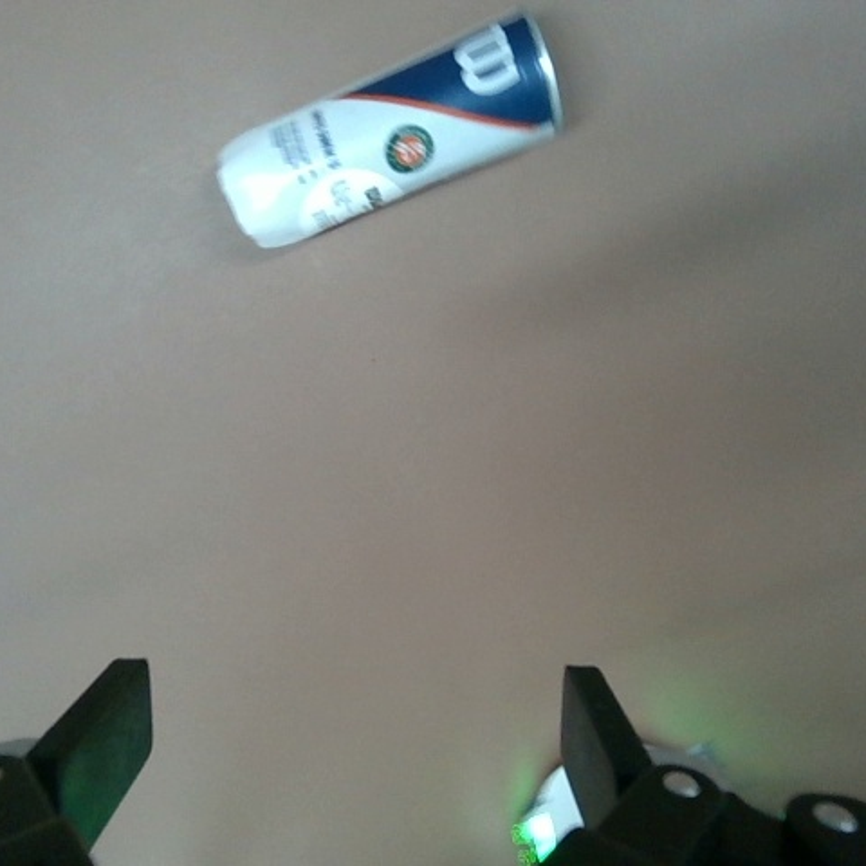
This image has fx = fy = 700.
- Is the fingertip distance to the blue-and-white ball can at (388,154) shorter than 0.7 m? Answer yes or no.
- Yes.
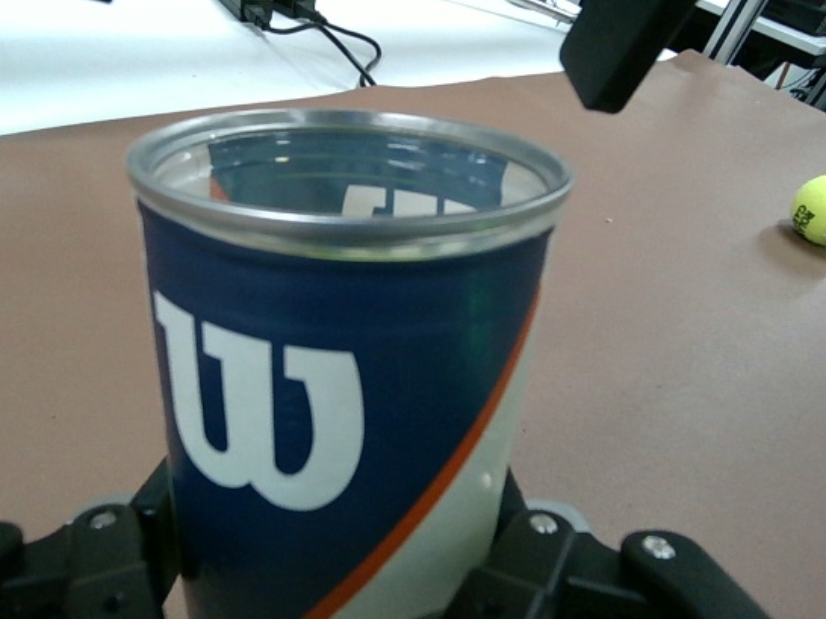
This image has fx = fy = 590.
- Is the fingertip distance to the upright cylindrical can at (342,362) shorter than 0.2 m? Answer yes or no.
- Yes.
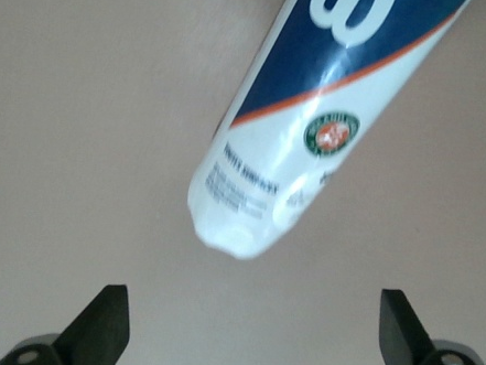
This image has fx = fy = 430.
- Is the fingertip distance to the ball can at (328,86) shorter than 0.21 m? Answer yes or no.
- Yes.
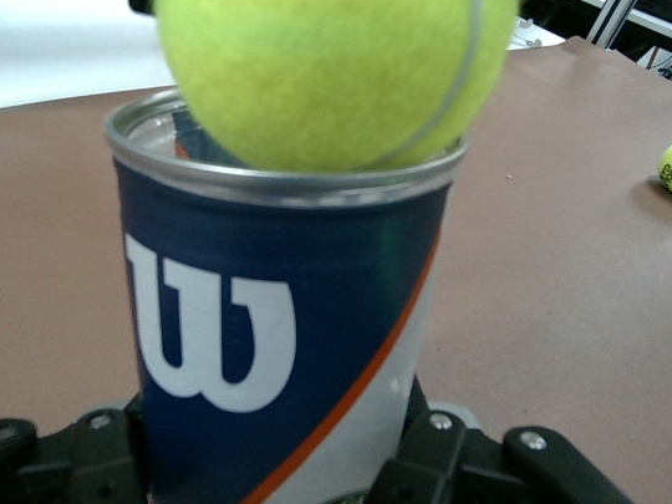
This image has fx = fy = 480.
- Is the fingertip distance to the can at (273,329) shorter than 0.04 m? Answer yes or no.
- No.
